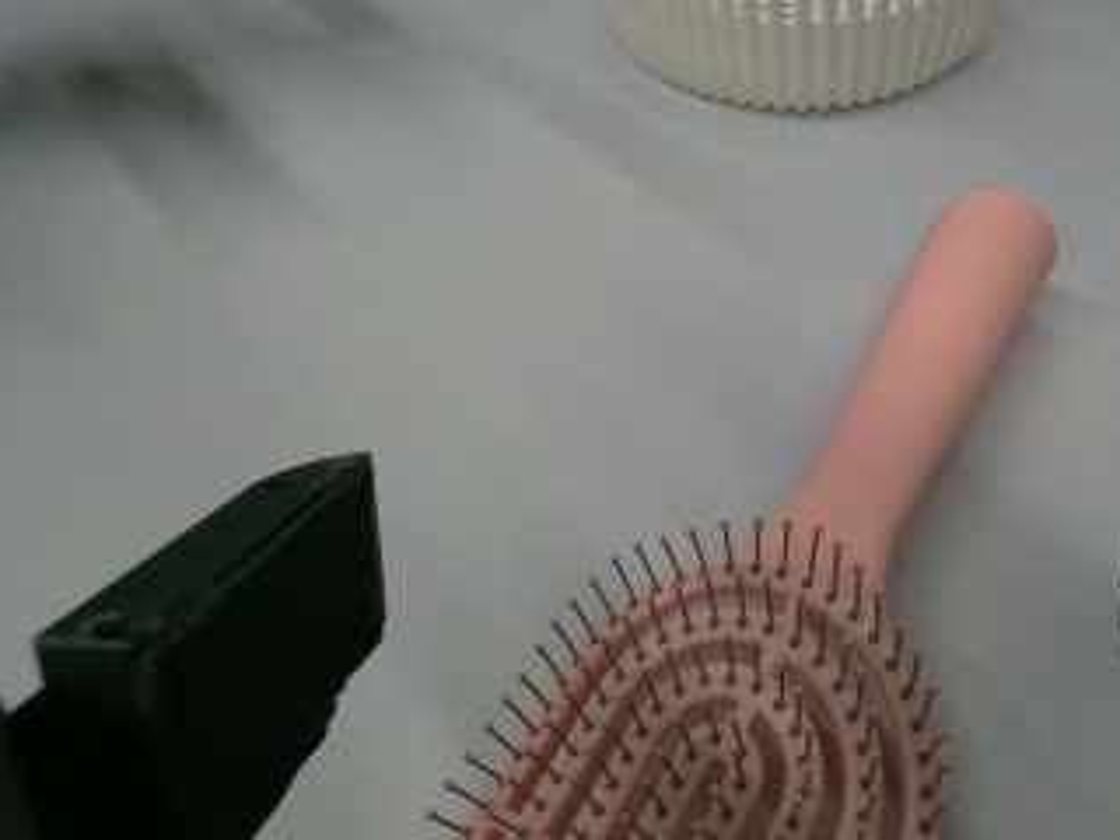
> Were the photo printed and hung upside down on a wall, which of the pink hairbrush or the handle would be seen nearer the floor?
the handle
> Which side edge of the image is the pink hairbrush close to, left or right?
right
